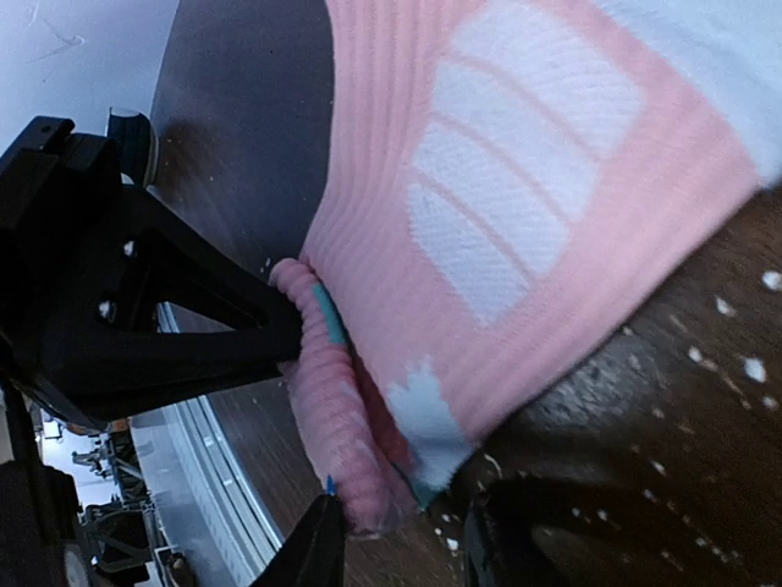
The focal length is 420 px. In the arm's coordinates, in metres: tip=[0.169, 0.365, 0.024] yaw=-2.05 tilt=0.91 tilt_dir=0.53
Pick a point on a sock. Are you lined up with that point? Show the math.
Sock: pixel (535, 153)
Going straight down, the gripper lands at: (404, 512)
Gap right in the picture ≈ 0.033 m
Gap up in the picture ≈ 0.080 m
Picture right, in the arm's axes = (cos(yaw), sin(yaw)) = (cos(-2.05), sin(-2.05)) = (-0.461, -0.887)
Picture up, in the arm's axes = (-sin(yaw), cos(yaw)) = (0.887, -0.461)
Move = gap right × picture right + gap up × picture up = 0.033 × (-0.461, -0.887) + 0.080 × (0.887, -0.461) = (0.056, -0.066) m
Goal = tip + move = (0.169, 0.365) + (0.056, -0.066) = (0.225, 0.299) m
Distance to move = √(0.056² + (-0.066)²) = 0.087 m
Lined up (within 0.02 m)? 0.087 ≥ 0.02, so no
